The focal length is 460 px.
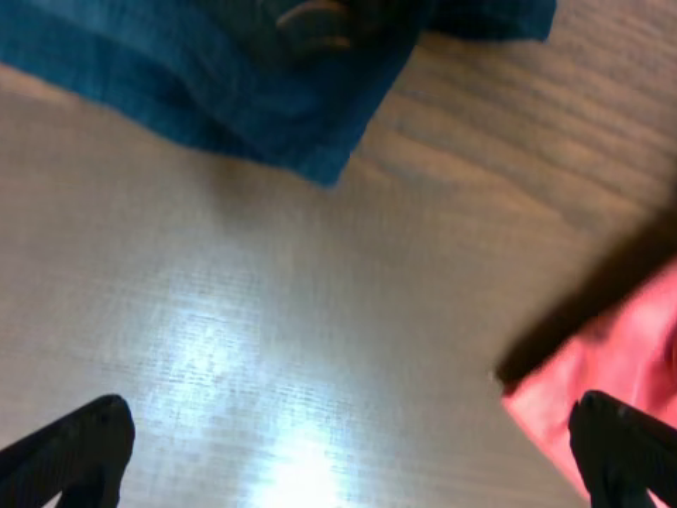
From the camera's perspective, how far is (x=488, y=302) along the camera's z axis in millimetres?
223

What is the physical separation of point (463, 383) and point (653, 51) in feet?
0.60

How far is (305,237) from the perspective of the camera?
0.678 feet

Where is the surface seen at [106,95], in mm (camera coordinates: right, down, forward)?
(-91, -62, 182)

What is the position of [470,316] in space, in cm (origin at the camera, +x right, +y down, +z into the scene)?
(6.5, 3.1, 22.3)

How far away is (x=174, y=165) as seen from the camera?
0.20m

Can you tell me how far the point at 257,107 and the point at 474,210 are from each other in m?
0.11

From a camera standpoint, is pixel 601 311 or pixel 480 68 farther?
pixel 601 311

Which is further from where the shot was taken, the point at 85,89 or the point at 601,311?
the point at 601,311

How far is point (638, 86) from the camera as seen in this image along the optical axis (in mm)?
212

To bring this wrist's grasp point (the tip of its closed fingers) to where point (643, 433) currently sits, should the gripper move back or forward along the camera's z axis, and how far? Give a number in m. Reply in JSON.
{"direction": "back", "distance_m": 0.023}

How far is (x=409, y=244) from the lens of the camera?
213 millimetres

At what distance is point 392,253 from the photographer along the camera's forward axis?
213mm

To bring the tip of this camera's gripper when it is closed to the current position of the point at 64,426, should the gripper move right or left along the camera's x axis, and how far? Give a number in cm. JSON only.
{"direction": "left", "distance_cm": 4.8}

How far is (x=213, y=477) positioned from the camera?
222 mm

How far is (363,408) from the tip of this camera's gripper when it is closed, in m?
0.14

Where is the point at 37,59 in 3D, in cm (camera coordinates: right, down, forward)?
(-11.4, -7.4, 17.6)

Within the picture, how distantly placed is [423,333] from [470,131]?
97 millimetres

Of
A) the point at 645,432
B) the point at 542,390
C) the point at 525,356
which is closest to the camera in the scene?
the point at 645,432

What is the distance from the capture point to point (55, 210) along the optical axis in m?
0.19

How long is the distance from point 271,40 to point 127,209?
0.09 m

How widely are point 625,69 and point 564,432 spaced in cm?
17.3

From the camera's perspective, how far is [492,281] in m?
0.22

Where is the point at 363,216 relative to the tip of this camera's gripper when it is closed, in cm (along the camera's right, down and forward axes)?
(0.9, -5.1, 11.3)

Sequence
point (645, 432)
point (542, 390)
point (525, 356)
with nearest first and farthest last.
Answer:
1. point (645, 432)
2. point (542, 390)
3. point (525, 356)

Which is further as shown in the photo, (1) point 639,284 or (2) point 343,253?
(1) point 639,284
